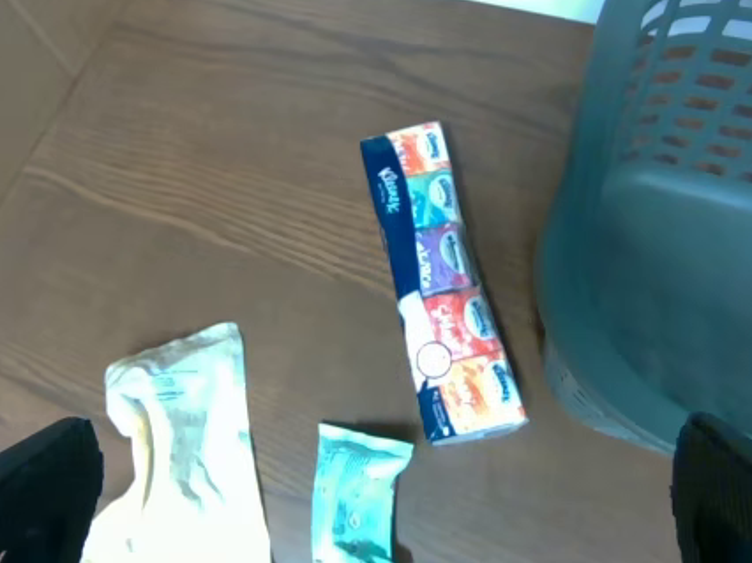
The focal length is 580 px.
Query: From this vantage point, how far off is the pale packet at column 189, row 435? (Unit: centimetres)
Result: 46.7 centimetres
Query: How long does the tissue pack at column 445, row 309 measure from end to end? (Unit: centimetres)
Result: 27.0 centimetres
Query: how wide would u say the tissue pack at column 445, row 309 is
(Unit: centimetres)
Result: 6.5 centimetres
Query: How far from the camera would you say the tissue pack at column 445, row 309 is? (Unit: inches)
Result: 17.5 inches
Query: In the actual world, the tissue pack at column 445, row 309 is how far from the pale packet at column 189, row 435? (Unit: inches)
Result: 9.1 inches
